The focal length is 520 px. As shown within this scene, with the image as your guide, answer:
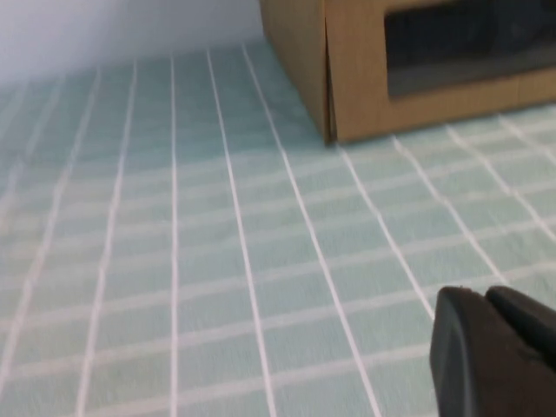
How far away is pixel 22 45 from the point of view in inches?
25.81

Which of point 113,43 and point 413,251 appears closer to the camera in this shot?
point 413,251

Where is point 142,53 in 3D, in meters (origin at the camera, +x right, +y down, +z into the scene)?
(-0.168, -0.210, 0.686)

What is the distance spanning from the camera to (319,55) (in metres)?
0.405

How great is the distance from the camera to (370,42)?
1.300 feet

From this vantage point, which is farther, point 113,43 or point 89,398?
point 113,43

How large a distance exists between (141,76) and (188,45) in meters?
0.091

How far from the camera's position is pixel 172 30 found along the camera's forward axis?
67.7 centimetres

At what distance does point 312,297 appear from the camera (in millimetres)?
309

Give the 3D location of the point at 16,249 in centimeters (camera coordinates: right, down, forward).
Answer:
(-18.4, 2.4, 38.0)

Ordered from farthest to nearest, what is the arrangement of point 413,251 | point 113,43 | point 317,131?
point 113,43 > point 317,131 > point 413,251

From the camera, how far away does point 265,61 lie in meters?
0.623

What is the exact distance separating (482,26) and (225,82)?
0.909ft

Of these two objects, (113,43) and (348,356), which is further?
(113,43)

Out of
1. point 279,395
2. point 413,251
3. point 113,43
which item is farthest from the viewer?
point 113,43

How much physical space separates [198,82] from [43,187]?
0.225 meters

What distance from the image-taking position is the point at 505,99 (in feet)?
1.459

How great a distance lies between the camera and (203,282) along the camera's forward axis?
329mm

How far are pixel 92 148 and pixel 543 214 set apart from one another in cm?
38.3

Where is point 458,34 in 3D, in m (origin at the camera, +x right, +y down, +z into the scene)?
(0.145, -0.142, 0.415)

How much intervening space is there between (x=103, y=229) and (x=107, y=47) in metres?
0.375

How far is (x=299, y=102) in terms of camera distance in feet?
1.718

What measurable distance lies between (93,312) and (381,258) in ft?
0.588
